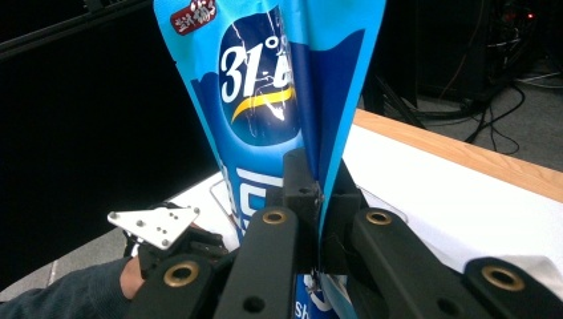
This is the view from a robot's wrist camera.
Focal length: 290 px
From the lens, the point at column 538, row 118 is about 1382 mm away.
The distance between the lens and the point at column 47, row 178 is 1103 mm.
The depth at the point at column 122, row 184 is 1255 mm.
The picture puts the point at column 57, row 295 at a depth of 379 mm.
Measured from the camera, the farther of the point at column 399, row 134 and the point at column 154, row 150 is the point at column 154, row 150.
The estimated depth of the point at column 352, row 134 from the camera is 602 mm.
